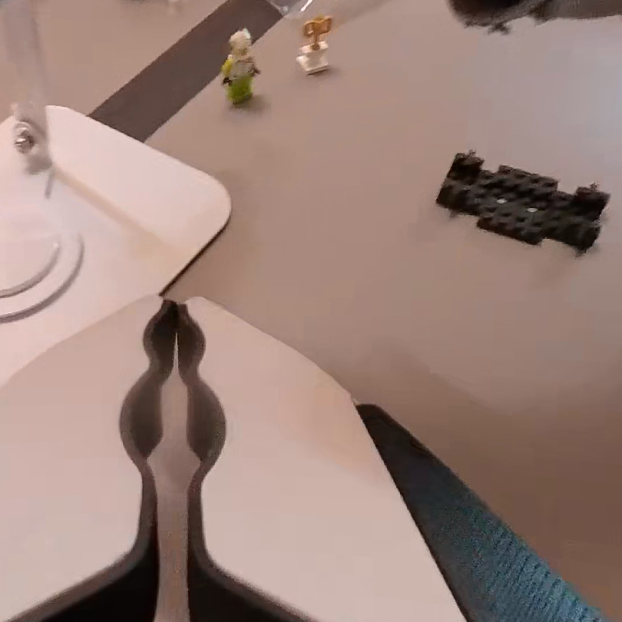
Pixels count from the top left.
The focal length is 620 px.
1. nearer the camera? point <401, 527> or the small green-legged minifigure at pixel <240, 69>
point <401, 527>
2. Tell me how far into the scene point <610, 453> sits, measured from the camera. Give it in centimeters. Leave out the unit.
29.3
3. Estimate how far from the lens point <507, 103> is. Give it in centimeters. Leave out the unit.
42.9
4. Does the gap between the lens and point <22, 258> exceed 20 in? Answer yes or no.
No
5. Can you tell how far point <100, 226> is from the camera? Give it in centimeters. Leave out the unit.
33.0
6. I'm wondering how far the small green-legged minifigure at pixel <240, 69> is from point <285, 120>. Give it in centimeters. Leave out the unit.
4.1
